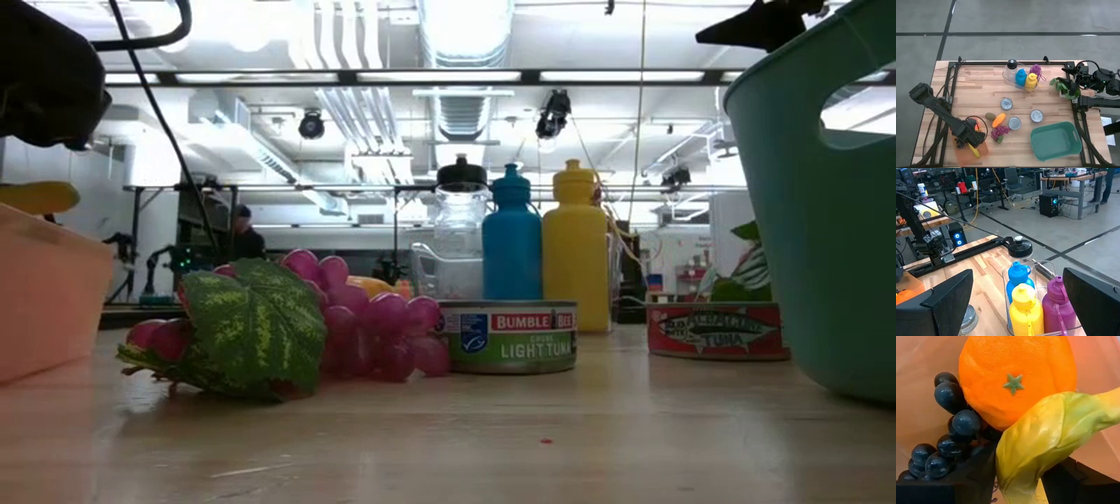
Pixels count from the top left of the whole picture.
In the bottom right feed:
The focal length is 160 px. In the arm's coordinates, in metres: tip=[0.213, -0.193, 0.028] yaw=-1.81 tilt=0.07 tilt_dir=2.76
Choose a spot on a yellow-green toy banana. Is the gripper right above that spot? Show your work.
Yellow-green toy banana: pixel (1050, 436)
Spot straight below the gripper: (1017, 447)
Offset right in the picture ≈ 0.009 m
Offset up in the picture ≈ 0.030 m
Picture right, in the arm's axes = (cos(yaw), sin(yaw)) = (cos(-1.81), sin(-1.81)) = (-0.237, -0.972)
Picture up, in the arm's axes = (-sin(yaw), cos(yaw)) = (0.972, -0.237)
Move = offset right × picture right + offset up × picture up = 0.009 × (-0.237, -0.972) + 0.030 × (0.972, -0.237) = (0.027, -0.016) m
Goal = tip + move = (0.213, -0.193) + (0.027, -0.016) = (0.240, -0.209) m
Distance to move = √(0.027² + (-0.016)²) = 0.031 m
Lined up (within 0.02 m)? 0.031 ≥ 0.02, so no
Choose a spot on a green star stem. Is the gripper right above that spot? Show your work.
Green star stem: pixel (1013, 383)
Spot straight below the gripper: (1017, 447)
Offset right in the picture ≈ -0.004 m
Offset up in the picture ≈ 0.047 m
Picture right, in the arm's axes = (cos(yaw), sin(yaw)) = (cos(-1.81), sin(-1.81)) = (-0.237, -0.972)
Picture up, in the arm's axes = (-sin(yaw), cos(yaw)) = (0.972, -0.237)
Move = offset right × picture right + offset up × picture up = -0.004 × (-0.237, -0.972) + 0.047 × (0.972, -0.237) = (0.047, -0.007) m
Goal = tip + move = (0.213, -0.193) + (0.047, -0.007) = (0.260, -0.200) m
Distance to move = √(0.047² + (-0.007)²) = 0.048 m
Lined up (within 0.02 m)? 0.048 ≥ 0.02, so no
